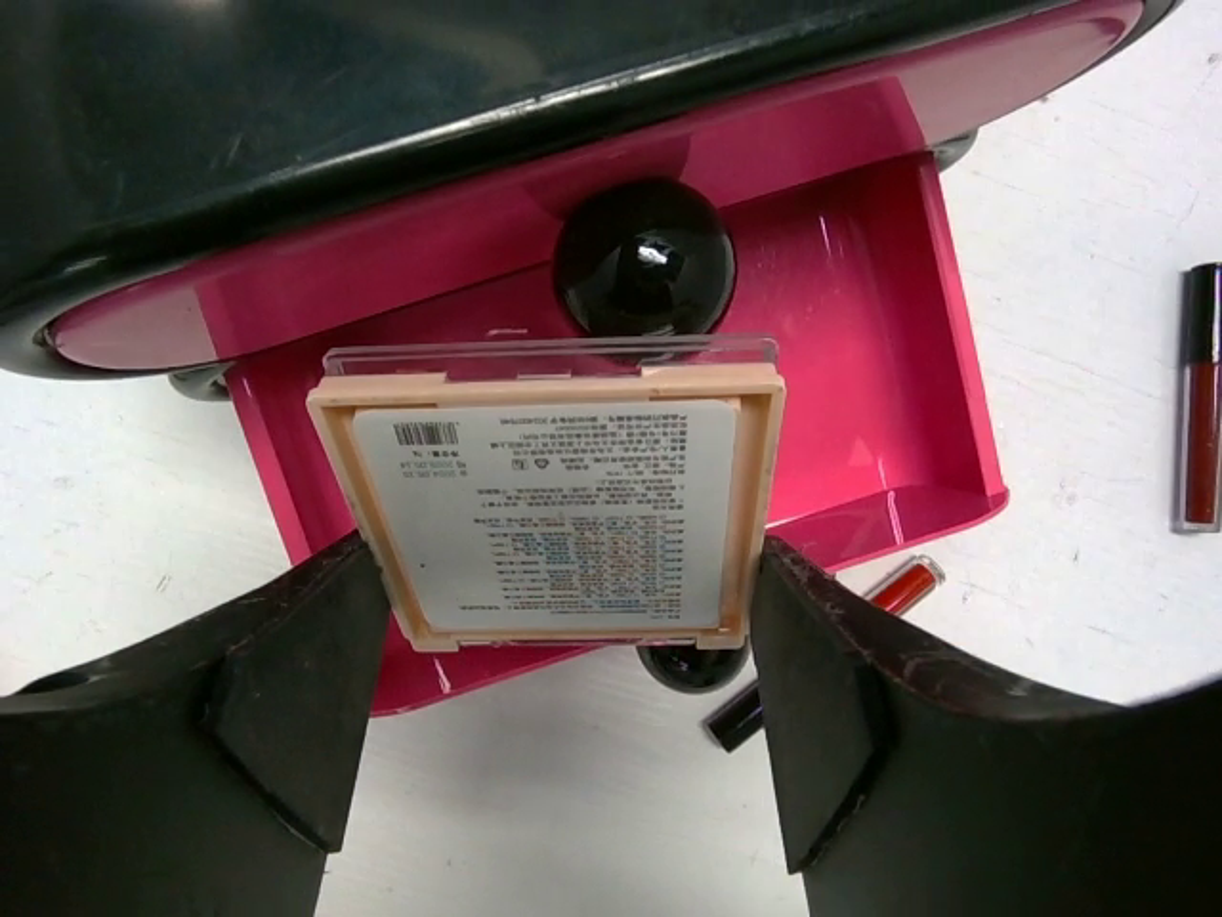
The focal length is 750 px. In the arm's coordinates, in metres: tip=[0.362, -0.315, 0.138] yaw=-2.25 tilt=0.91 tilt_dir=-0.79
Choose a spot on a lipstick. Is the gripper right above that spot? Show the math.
Lipstick: at (1198, 514)
Where the gripper would land: (569, 550)
Error right in the image ≈ 0.255 m
Error up in the image ≈ 0.001 m
Image right, in the arm's axes = (cos(yaw), sin(yaw)) = (cos(-2.25), sin(-2.25)) = (-0.628, -0.778)
Image up, in the arm's axes = (-sin(yaw), cos(yaw)) = (0.778, -0.628)
Move = error right × image right + error up × image up = 0.255 × (-0.628, -0.778) + 0.001 × (0.778, -0.628) = (-0.159, -0.199) m
Target = tip + move = (0.362, -0.315) + (-0.159, -0.199) = (0.203, -0.514) m
Length of the move = √((-0.159)² + (-0.199)²) = 0.255 m
Lined up (within 0.02 m)? 0.255 ≥ 0.02, so no
